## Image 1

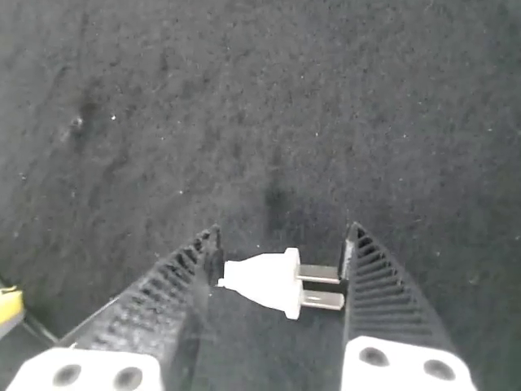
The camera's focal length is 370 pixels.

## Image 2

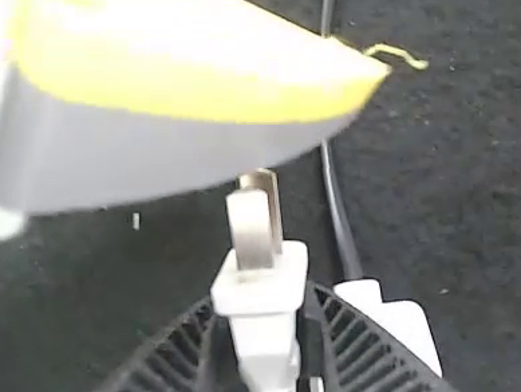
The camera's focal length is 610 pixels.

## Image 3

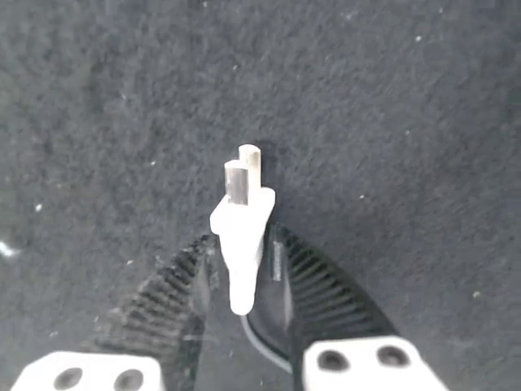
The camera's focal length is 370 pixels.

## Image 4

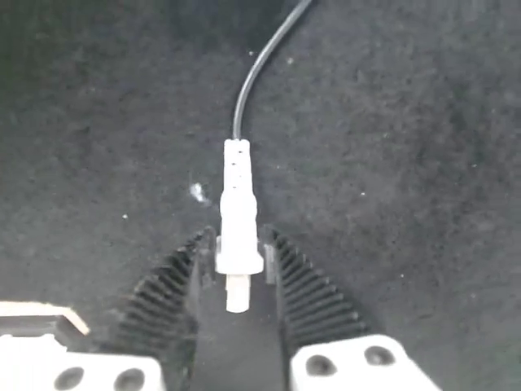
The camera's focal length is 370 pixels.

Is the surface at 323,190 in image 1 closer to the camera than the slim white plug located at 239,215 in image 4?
no

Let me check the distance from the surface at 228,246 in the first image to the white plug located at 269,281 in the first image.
roughly 2.5 cm

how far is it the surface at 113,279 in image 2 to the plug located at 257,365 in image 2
roughly 6.2 cm

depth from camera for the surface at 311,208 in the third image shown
roughly 11.9 cm

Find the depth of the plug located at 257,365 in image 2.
roughly 11.1 cm

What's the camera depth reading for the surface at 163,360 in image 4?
roughly 7.7 cm

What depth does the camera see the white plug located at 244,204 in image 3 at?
roughly 11.0 cm

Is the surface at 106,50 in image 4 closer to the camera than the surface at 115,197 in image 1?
yes

